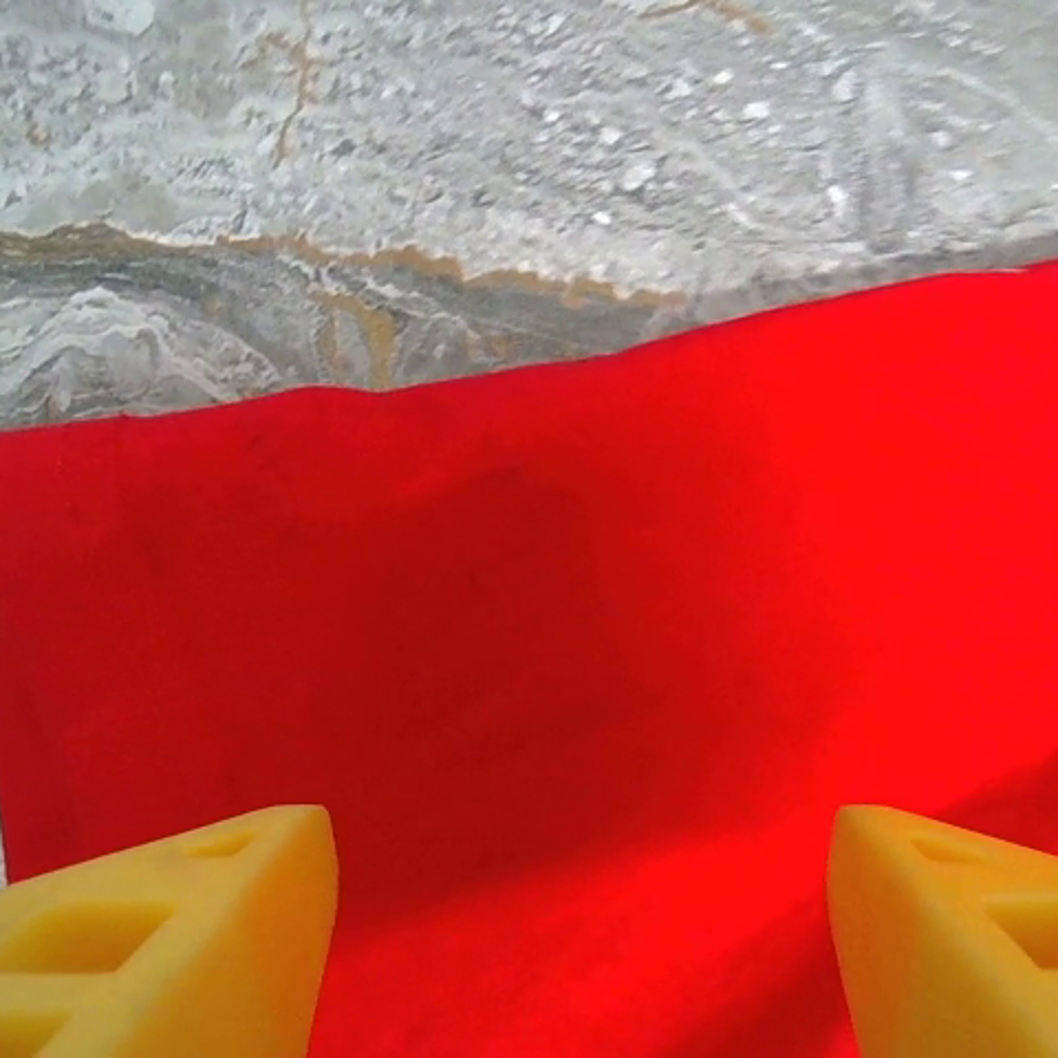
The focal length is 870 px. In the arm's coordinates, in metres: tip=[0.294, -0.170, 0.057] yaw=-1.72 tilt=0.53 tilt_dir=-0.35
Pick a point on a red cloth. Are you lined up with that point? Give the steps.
Red cloth: at (580, 629)
Where the gripper would land: (552, 780)
Error right in the picture ~ 0.004 m
Error up in the picture ~ 0.022 m
Picture right, in the arm's axes = (cos(yaw), sin(yaw)) = (cos(-1.72), sin(-1.72)) = (-0.149, -0.989)
Picture up, in the arm's axes = (-sin(yaw), cos(yaw)) = (0.989, -0.149)
Move = error right * picture right + error up * picture up = 0.004 * (-0.149, -0.989) + 0.022 * (0.989, -0.149) = (0.021, -0.007) m
New position = tip + move = (0.294, -0.170) + (0.021, -0.007) = (0.315, -0.177) m
Distance to move = sqrt(0.021**2 + (-0.007)**2) = 0.022 m
Lined up (within 0.02 m)? 0.022 >= 0.02, so no
